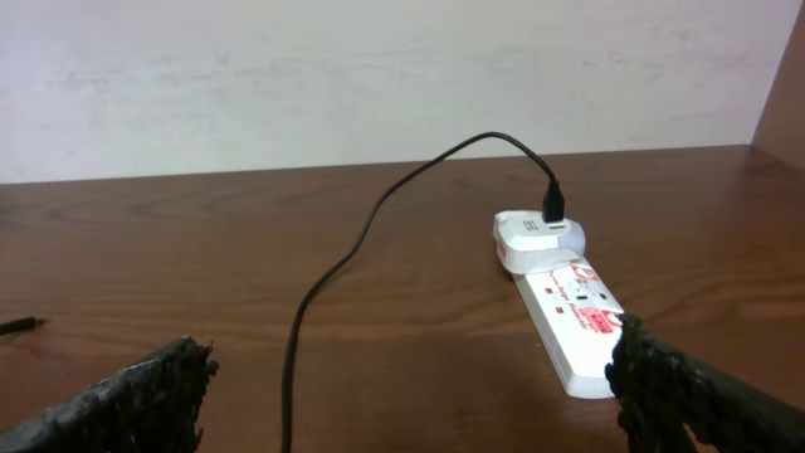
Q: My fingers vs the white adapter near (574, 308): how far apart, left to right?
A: right by 13.1 cm
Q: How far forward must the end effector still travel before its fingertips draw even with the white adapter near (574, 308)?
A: approximately 18.1 cm
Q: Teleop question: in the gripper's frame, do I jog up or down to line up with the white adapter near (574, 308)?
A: down
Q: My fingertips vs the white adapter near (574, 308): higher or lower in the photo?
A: lower
